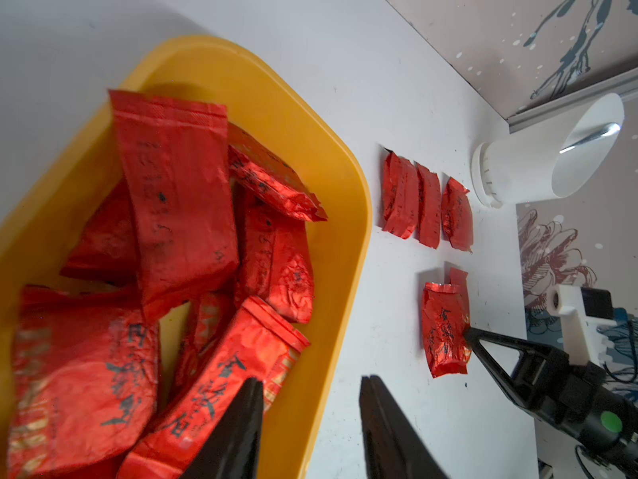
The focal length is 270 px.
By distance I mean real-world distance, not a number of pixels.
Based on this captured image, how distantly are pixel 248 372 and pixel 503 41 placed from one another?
66.5 cm

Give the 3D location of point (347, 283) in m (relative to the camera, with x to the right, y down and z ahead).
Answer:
(0.020, 0.029, 0.190)

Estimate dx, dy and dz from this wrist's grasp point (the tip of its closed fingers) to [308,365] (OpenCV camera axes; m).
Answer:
(-0.006, 0.027, 0.078)

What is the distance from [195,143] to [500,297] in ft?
1.88

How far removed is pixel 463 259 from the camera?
436 mm

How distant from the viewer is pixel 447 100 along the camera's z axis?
0.46 m

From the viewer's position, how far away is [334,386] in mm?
252

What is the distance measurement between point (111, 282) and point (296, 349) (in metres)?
0.12

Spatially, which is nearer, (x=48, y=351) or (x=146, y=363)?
(x=48, y=351)

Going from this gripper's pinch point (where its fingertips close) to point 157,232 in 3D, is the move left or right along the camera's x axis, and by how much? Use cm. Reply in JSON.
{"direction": "left", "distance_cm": 7.5}

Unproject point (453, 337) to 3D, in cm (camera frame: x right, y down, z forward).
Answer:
(16.2, 11.1, 33.0)

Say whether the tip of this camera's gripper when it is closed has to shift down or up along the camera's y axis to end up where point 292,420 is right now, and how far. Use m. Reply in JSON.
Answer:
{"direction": "down", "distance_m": 0.051}

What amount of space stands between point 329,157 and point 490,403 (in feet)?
1.56

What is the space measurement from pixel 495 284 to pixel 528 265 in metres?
0.23

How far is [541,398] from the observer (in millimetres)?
266

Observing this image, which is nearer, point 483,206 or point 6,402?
point 6,402

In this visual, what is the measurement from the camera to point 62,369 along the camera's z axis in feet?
0.39

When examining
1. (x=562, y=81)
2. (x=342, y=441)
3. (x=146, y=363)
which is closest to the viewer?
(x=146, y=363)

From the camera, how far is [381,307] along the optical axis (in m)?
0.30

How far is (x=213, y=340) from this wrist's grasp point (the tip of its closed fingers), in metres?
0.09

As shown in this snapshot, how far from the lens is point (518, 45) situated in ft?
1.68

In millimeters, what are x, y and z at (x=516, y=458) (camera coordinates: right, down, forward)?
(346, 360, 485)

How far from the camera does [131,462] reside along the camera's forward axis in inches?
5.32

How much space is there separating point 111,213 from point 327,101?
22.3 cm

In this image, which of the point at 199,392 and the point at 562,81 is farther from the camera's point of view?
the point at 562,81

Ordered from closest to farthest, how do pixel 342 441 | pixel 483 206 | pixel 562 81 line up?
1. pixel 342 441
2. pixel 483 206
3. pixel 562 81

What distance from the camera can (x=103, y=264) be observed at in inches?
5.49
